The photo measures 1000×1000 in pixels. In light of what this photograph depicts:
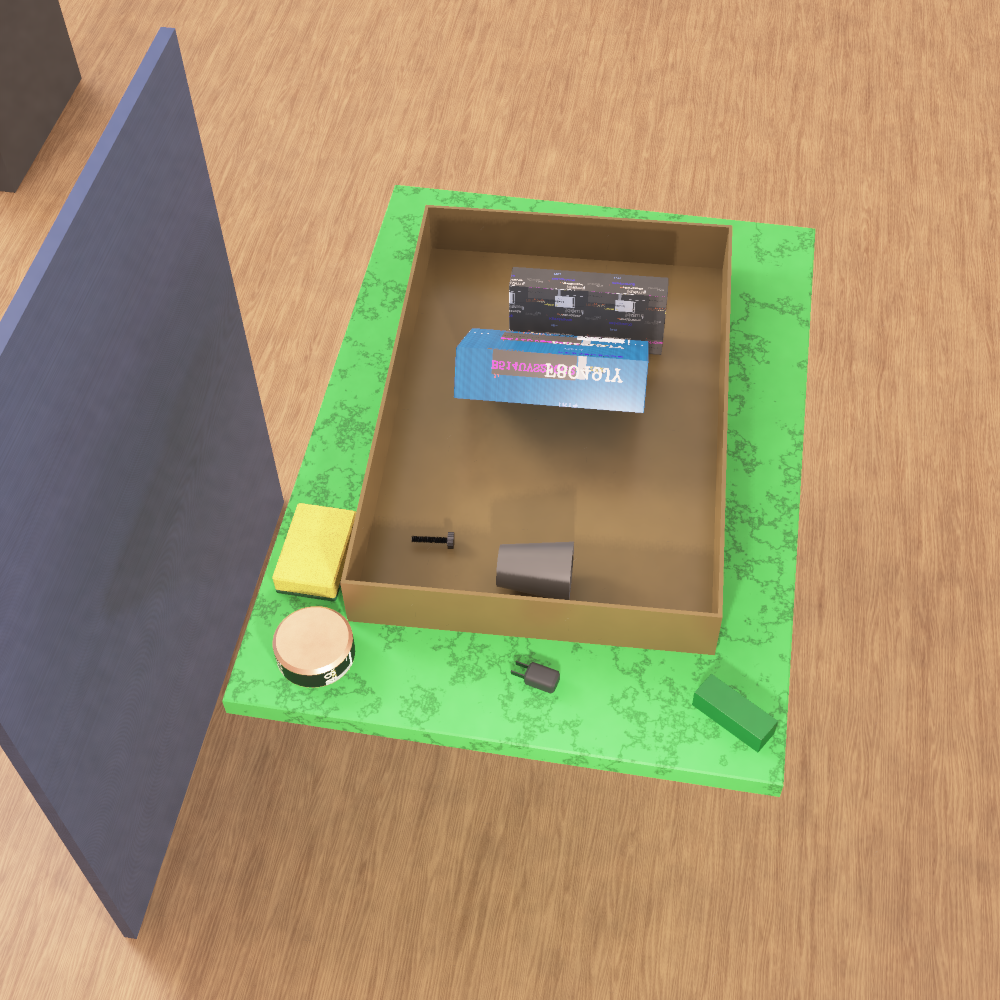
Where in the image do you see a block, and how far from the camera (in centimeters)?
(734, 713), 141.9 centimeters

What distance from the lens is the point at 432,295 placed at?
1827mm

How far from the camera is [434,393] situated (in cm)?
172.3

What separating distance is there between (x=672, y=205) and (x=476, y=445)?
1.650 metres

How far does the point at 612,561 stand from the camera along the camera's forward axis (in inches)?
61.65

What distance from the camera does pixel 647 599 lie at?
153.4 centimetres

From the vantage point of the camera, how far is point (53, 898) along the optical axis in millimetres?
2188

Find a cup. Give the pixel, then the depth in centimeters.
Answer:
(536,568), 149.3 centimeters

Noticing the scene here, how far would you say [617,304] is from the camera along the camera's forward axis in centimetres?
170.1

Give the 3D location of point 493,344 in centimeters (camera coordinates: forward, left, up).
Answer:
(161.5, 0.8, 18.0)

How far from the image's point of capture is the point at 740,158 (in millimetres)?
3245

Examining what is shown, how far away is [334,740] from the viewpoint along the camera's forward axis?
2348 millimetres

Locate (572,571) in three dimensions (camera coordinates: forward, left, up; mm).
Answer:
(1559, -81, -80)

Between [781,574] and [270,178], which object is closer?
[781,574]

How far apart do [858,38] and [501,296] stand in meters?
2.123

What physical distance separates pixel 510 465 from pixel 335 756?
87.4 centimetres

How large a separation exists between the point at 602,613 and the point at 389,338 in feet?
1.727

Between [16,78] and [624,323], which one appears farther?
[16,78]

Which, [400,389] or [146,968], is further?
[146,968]
